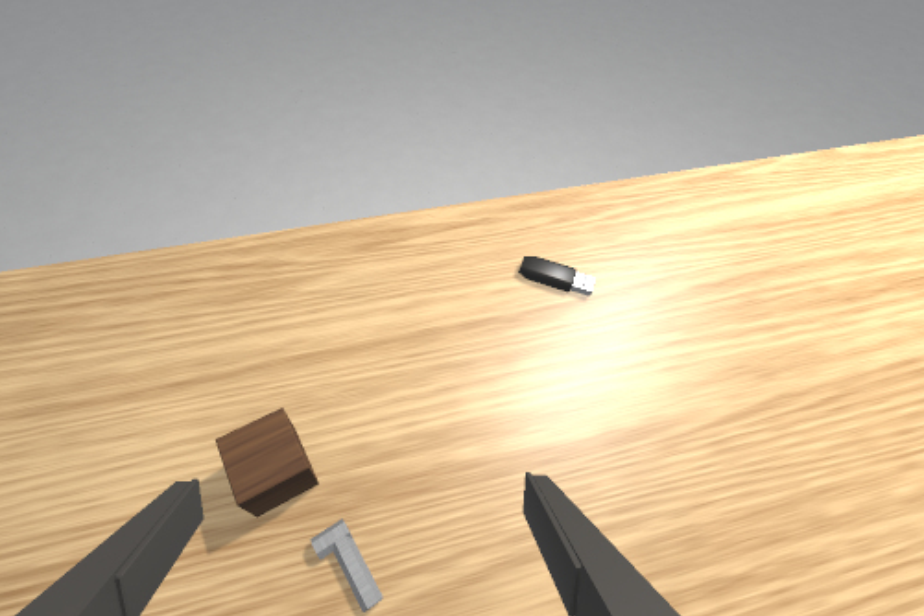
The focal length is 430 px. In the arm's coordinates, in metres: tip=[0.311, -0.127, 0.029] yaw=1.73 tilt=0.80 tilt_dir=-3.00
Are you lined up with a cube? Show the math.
Cube: pixel (266, 463)
Going straight down, the gripper lands at: (375, 531)
Gap right in the picture ≈ -0.042 m
Gap up in the picture ≈ 0.023 m
Picture right, in the arm's axes = (cos(yaw), sin(yaw)) = (cos(1.73), sin(1.73)) = (-0.159, 0.987)
Picture up, in the arm's axes = (-sin(yaw), cos(yaw)) = (-0.987, -0.159)
Move = gap right × picture right + gap up × picture up = -0.042 × (-0.159, 0.987) + 0.023 × (-0.987, -0.159) = (-0.016, -0.045) m
Goal = tip + move = (0.311, -0.127) + (-0.016, -0.045) = (0.295, -0.172) m
Distance to move = √((-0.016)² + (-0.045)²) = 0.048 m
Lined up (within 0.02 m)? 0.048 ≥ 0.02, so no
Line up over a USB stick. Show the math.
USB stick: pixel (556, 275)
Going straight down, the gripper lands at: (375, 531)
Gap right in the picture ≈ 0.105 m
Gap up in the picture ≈ 0.135 m
Picture right, in the arm's axes = (cos(yaw), sin(yaw)) = (cos(1.73), sin(1.73)) = (-0.159, 0.987)
Picture up, in the arm's axes = (-sin(yaw), cos(yaw)) = (-0.987, -0.159)
Move = gap right × picture right + gap up × picture up = 0.105 × (-0.159, 0.987) + 0.135 × (-0.987, -0.159) = (-0.150, 0.082) m
Goal = tip + move = (0.311, -0.127) + (-0.150, 0.082) = (0.161, -0.045) m
Distance to move = √((-0.150)² + 0.082²) = 0.171 m
Lined up before the move (within 0.02 m)? 0.171 ≥ 0.02, so no
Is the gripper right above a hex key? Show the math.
Hex key: pixel (349, 563)
Going straight down, the gripper lands at: (375, 531)
Gap right in the picture ≈ -0.009 m
Gap up in the picture ≈ -0.012 m
Picture right, in the arm's axes = (cos(yaw), sin(yaw)) = (cos(1.73), sin(1.73)) = (-0.159, 0.987)
Picture up, in the arm's axes = (-sin(yaw), cos(yaw)) = (-0.987, -0.159)
Move = gap right × picture right + gap up × picture up = -0.009 × (-0.159, 0.987) + (-0.012) × (-0.987, -0.159) = (0.013, -0.007) m
Goal = tip + move = (0.311, -0.127) + (0.013, -0.007) = (0.324, -0.134) m
Distance to move = √(0.013² + (-0.007)²) = 0.015 m
Lined up (within 0.02 m)? 0.015 < 0.02, so yes
